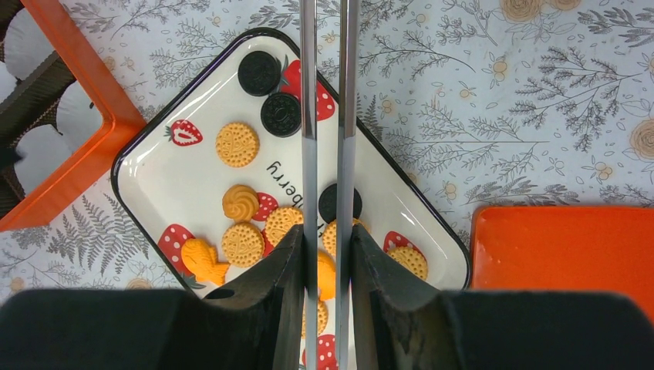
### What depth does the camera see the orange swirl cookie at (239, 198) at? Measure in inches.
It's 14.3 inches away.

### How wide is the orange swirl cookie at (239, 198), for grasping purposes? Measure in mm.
Roughly 40 millimetres.

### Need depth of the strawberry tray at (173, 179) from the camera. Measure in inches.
Looks like 15.2 inches.

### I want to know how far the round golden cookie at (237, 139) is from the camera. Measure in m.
0.363 metres.

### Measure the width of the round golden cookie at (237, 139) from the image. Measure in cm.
Probably around 4.9 centimetres.

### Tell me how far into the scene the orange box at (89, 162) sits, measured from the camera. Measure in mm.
About 361 millimetres from the camera.

